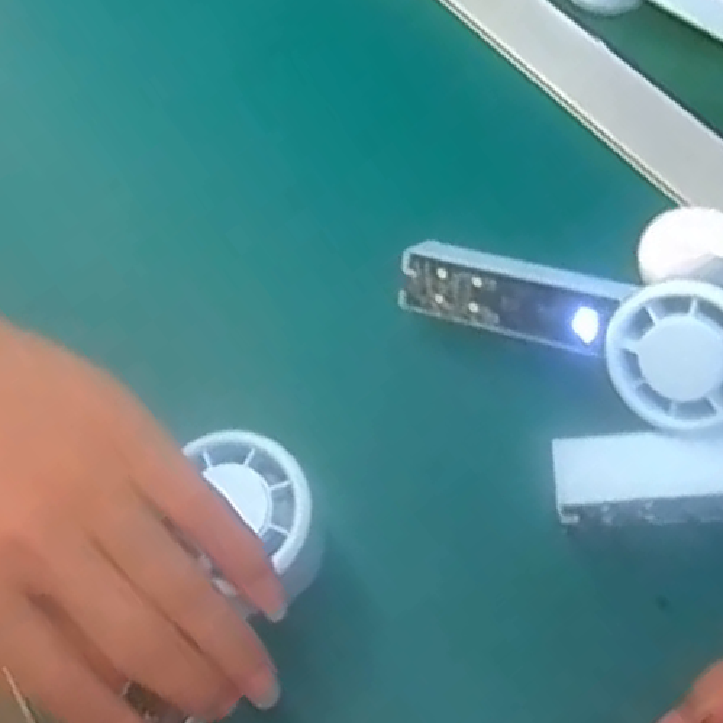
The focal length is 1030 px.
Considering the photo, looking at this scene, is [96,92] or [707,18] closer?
[707,18]

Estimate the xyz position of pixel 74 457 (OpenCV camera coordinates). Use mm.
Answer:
(-89, 30, 326)

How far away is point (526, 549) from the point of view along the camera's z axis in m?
0.458

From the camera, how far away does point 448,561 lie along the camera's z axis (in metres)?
0.480

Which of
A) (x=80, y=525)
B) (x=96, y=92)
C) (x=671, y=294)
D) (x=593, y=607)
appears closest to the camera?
(x=80, y=525)

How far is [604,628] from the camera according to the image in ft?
1.386

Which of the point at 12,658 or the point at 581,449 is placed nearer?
the point at 12,658

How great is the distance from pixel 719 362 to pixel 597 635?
0.128 meters

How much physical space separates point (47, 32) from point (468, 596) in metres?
0.549

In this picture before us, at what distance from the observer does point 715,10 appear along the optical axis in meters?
0.499

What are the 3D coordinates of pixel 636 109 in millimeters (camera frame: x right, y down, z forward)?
(141, -129, 518)

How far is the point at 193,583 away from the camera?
0.326 meters

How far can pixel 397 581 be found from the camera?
0.490 meters

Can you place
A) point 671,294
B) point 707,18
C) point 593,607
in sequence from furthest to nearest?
point 707,18, point 593,607, point 671,294

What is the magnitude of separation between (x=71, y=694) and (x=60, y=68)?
58.3 centimetres

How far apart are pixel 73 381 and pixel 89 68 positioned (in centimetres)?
48.8

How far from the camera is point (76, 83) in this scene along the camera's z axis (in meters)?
0.785

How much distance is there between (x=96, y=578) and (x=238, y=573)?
4.5 cm

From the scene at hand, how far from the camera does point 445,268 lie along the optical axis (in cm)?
42.8

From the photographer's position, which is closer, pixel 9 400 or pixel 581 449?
pixel 9 400

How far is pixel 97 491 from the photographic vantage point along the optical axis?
321mm

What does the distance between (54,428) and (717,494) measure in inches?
9.16

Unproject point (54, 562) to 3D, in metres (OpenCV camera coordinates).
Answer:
(-0.092, 0.060, 0.314)
